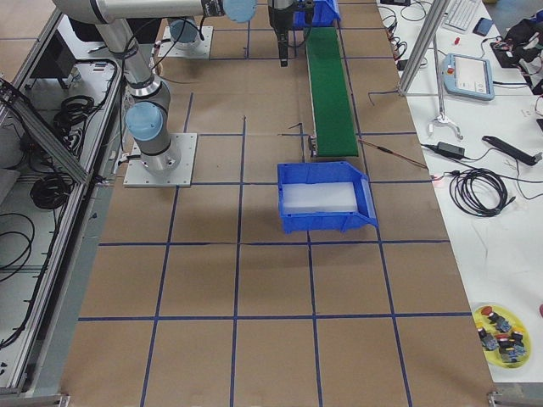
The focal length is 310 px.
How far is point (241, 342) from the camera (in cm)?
91.1
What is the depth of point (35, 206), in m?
1.874
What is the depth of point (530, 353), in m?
0.947
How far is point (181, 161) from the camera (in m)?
1.217
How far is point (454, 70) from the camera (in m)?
1.541
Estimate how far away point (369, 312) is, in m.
0.947
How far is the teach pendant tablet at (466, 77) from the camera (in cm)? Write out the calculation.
Edge pixels: (440, 75), (491, 79)
Actual span ≈ 24.2 cm
Span in the image = √((491 − 440)² + (79 − 75)²) = 51 px
Distance = focal length × actual span / span in the image = 310 × 24.2 / 51 = 147.1 cm
